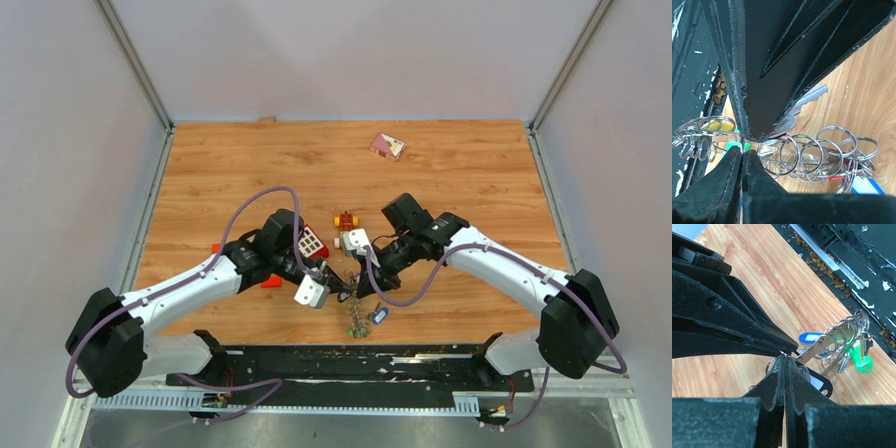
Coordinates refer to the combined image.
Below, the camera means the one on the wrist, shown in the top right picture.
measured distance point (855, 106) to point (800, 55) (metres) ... 0.181
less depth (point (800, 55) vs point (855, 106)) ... point (800, 55)
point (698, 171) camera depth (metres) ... 0.285
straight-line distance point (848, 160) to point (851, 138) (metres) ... 0.024
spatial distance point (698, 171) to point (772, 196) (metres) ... 0.273
